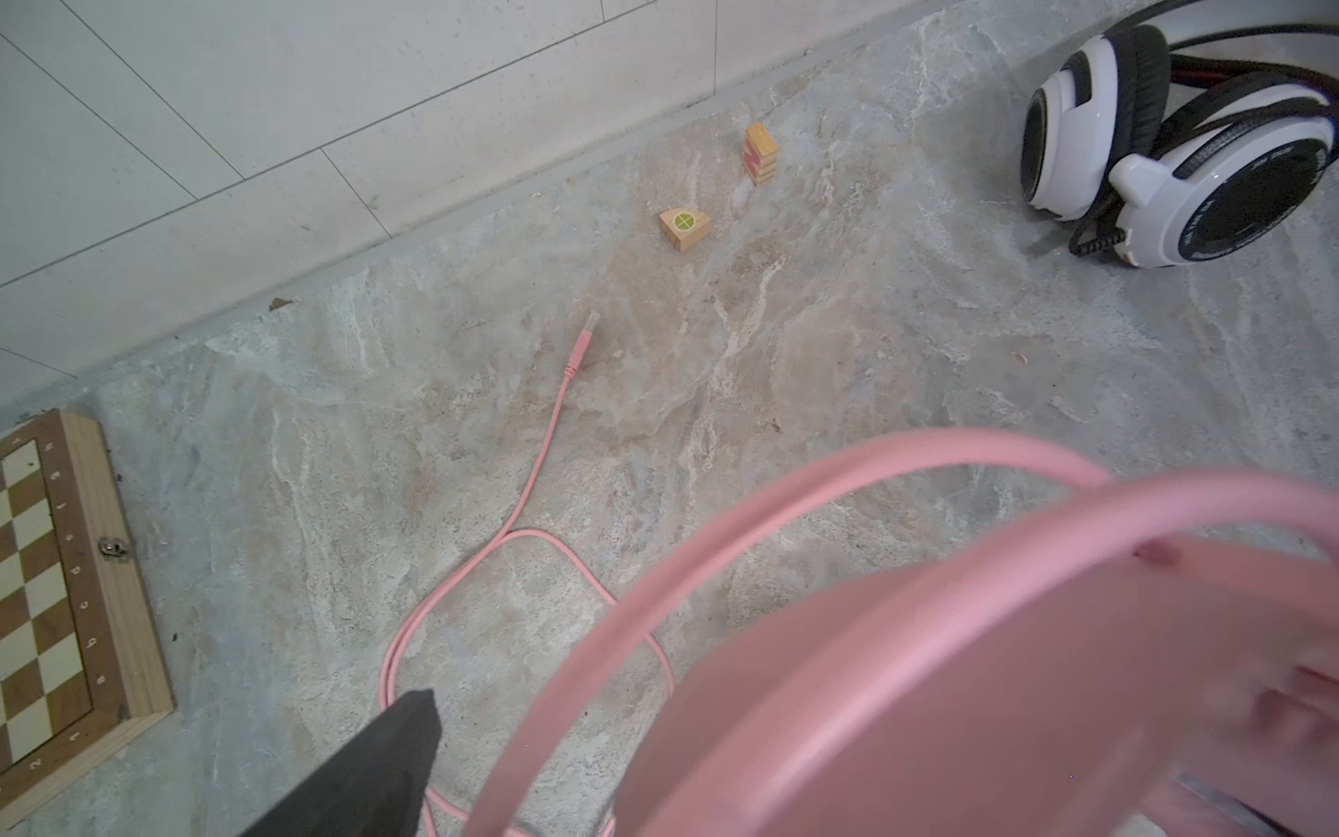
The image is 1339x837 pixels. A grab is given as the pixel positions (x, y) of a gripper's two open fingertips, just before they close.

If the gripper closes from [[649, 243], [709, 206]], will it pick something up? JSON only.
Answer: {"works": true}

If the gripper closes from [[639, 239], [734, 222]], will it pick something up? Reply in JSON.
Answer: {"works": true}

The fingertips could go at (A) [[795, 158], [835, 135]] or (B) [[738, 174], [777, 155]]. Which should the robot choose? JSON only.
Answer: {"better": "B", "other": "misses"}

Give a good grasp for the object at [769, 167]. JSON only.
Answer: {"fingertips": [[732, 180], [782, 150]]}

